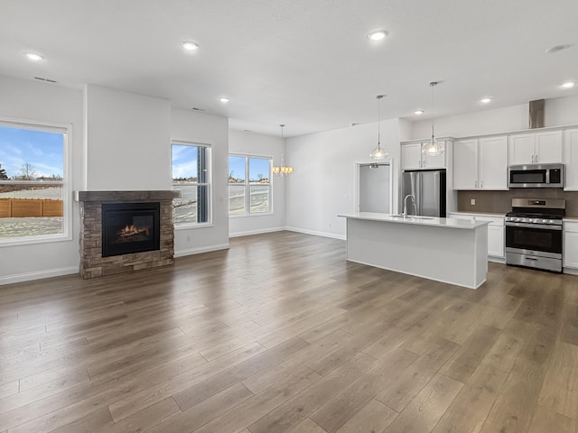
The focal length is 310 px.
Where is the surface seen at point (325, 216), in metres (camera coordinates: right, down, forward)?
(1.08, 0.01, 9.20)

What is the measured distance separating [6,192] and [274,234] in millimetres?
6295

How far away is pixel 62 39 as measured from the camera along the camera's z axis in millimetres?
3496

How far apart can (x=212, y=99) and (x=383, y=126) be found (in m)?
4.11

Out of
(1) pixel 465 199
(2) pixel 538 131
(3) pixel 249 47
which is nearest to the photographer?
(3) pixel 249 47

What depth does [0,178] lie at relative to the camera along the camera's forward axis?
4770mm

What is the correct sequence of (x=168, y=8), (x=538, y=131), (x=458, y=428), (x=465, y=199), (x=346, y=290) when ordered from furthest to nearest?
(x=465, y=199) > (x=538, y=131) > (x=346, y=290) > (x=168, y=8) > (x=458, y=428)

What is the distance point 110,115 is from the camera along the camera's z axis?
17.2 feet

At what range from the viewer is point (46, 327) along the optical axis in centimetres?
324

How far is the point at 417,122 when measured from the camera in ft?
24.9

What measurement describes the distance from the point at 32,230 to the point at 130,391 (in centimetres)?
430

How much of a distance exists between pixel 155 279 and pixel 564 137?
7310 millimetres

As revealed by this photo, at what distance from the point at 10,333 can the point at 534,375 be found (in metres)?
4.72

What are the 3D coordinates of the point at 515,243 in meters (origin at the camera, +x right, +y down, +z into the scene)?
(4.11, 0.48, 5.65)

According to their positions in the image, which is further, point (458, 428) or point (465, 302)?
point (465, 302)

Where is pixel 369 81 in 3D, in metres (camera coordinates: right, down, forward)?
(1.25, -2.10, 4.83)

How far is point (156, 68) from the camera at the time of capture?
429cm

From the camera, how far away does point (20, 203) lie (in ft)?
16.3

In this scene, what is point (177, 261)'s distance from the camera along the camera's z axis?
6262mm

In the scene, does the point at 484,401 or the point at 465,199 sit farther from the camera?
the point at 465,199

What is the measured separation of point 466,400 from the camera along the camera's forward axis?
6.95 ft

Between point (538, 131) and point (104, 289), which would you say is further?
point (538, 131)

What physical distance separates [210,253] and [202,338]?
3.99 meters
